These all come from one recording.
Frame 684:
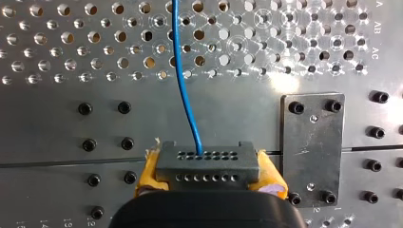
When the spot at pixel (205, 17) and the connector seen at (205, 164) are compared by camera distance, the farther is the spot at pixel (205, 17).
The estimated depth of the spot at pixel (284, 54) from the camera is 23.0 cm.
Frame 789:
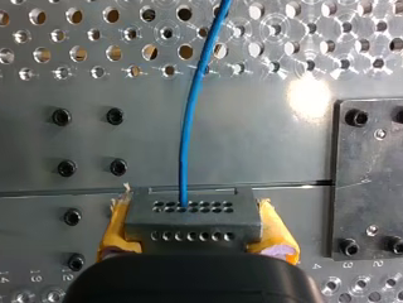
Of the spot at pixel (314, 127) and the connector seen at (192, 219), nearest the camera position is the connector seen at (192, 219).
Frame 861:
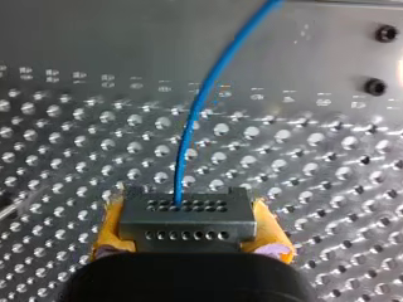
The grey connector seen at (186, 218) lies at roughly 11.4 cm from the camera.
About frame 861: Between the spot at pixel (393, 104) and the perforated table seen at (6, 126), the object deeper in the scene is the perforated table seen at (6, 126).
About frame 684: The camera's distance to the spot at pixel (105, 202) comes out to 24.8 cm.
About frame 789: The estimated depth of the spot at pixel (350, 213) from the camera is 23.8 cm.
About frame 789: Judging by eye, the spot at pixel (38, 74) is 21.3 cm from the camera.
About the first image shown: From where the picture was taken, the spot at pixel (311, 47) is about 23.0 cm away.
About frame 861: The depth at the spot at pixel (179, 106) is 25.3 cm.
